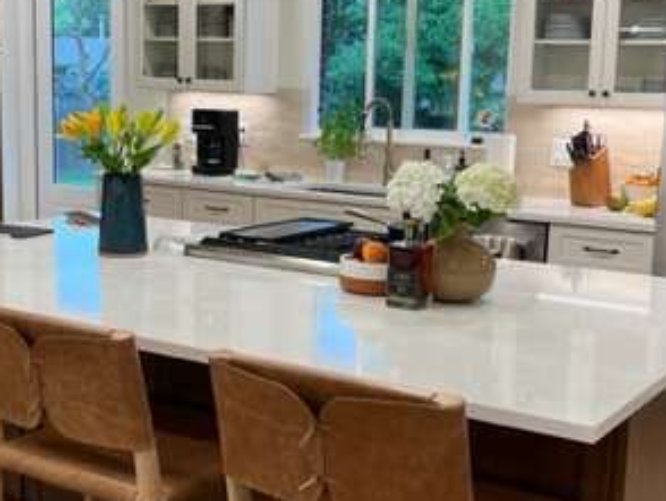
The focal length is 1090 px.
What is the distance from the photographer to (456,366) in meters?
2.07

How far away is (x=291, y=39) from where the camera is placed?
6.03m

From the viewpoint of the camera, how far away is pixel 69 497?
9.41 feet

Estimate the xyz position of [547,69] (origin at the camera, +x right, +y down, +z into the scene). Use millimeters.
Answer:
(969, -822, 4979)

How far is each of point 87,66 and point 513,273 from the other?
4.58 meters

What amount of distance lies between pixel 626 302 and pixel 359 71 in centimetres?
348

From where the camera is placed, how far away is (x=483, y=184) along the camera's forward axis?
2474mm

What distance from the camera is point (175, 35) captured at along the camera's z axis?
20.1ft

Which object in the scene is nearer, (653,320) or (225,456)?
(225,456)

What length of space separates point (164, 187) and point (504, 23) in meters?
1.96

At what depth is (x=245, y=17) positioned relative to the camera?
580 centimetres

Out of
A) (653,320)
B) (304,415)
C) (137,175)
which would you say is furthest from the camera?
(137,175)

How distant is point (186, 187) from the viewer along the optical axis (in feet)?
18.8

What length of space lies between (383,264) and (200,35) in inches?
143

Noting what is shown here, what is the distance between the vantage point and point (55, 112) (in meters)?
7.22

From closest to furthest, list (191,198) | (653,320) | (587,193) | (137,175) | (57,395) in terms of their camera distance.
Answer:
(57,395) → (653,320) → (137,175) → (587,193) → (191,198)

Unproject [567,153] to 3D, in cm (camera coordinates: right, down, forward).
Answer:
(109, -46, 513)

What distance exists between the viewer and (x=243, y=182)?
5.68 meters

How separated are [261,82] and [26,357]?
13.1ft

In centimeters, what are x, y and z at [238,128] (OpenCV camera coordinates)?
(-53, -69, 617)

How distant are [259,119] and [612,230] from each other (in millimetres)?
2446

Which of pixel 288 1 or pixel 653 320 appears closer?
pixel 653 320

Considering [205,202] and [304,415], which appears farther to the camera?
[205,202]
